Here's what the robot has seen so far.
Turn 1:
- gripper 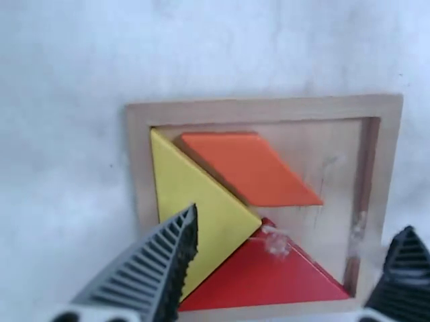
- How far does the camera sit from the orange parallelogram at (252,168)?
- around 5.6 in
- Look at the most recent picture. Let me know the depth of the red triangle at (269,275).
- around 6.2 in
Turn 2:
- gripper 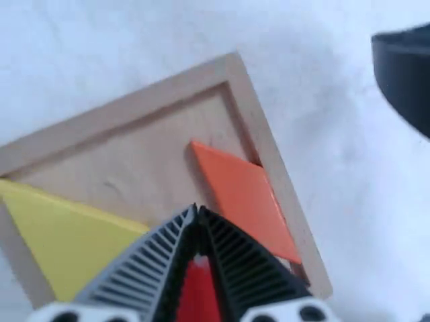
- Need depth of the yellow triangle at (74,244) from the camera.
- around 5.0 in
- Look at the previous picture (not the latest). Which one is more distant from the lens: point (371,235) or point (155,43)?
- point (371,235)
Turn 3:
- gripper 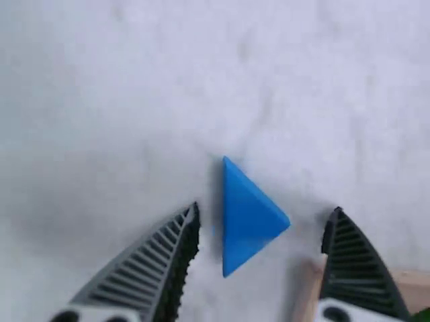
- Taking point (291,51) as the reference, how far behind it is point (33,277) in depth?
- around 0.9 in
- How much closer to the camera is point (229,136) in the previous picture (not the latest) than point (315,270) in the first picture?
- 0.9 in
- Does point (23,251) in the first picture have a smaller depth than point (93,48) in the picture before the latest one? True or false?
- false
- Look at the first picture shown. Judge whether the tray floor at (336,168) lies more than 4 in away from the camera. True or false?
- true
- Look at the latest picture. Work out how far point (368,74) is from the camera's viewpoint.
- around 4.2 in
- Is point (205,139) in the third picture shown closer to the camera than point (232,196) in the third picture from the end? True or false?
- true
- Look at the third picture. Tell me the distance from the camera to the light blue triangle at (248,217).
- around 4.3 in
